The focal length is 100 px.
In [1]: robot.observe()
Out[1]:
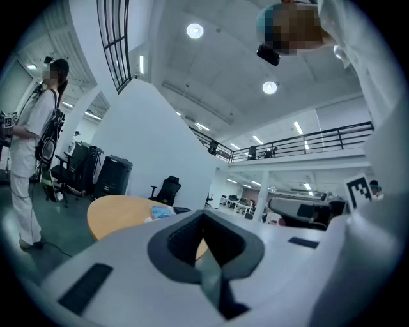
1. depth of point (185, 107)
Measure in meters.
5.66
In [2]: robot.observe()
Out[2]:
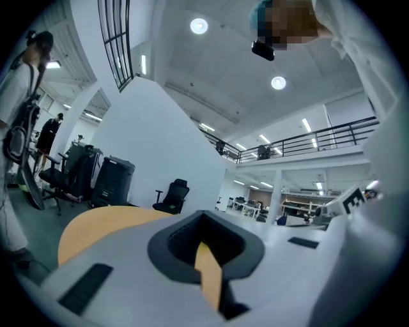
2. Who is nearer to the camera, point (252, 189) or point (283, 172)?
point (283, 172)
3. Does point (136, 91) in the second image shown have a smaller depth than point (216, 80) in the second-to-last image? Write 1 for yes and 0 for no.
1
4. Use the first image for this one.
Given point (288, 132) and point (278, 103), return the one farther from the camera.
point (288, 132)
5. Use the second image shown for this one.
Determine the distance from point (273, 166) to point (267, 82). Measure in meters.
3.54
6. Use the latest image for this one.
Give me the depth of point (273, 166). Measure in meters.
2.95
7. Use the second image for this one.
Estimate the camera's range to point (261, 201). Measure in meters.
6.48
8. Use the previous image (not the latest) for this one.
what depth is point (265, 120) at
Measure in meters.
3.92
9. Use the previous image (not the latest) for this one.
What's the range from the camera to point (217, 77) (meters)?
3.47
